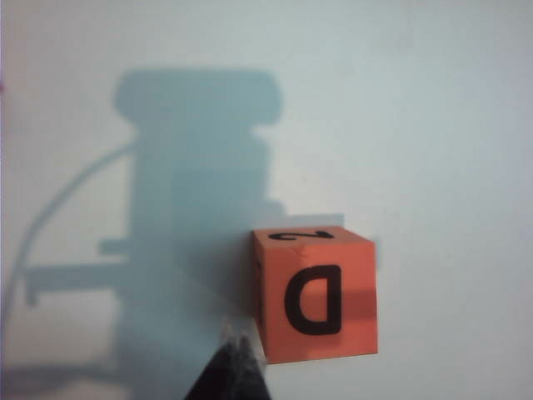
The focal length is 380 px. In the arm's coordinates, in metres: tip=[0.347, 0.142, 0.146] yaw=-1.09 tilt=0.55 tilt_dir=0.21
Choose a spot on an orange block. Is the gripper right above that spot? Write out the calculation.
Orange block: at (313, 272)
Spot straight below the gripper: (224, 260)
Gap right in the picture ≈ 0.038 m
Gap up in the picture ≈ 0.003 m
Picture right, in the arm's axes = (cos(yaw), sin(yaw)) = (cos(-1.09), sin(-1.09)) = (0.462, -0.887)
Picture up, in the arm's axes = (-sin(yaw), cos(yaw)) = (0.887, 0.462)
Move = gap right × picture right + gap up × picture up = 0.038 × (0.462, -0.887) + 0.003 × (0.887, 0.462) = (0.020, -0.032) m
Target = tip + move = (0.347, 0.142) + (0.020, -0.032) = (0.367, 0.110) m
Length of the move = √(0.020² + (-0.032)²) = 0.038 m
Lined up (within 0.02 m)? 0.038 ≥ 0.02, so no
